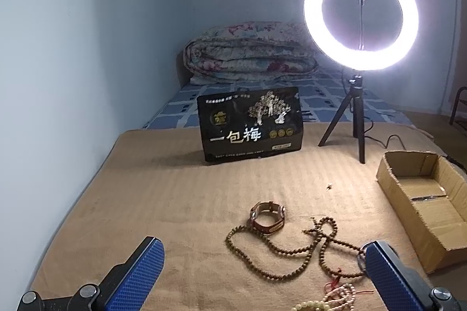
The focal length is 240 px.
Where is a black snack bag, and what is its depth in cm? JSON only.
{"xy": [243, 125], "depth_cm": 53.0}
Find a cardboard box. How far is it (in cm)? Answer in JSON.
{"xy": [450, 225], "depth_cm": 34.8}
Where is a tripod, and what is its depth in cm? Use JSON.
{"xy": [354, 94], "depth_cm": 52.5}
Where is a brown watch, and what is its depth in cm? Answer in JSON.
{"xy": [278, 211], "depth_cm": 39.7}
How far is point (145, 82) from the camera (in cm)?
80.1
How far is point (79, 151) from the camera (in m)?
0.454
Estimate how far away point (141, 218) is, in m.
0.395
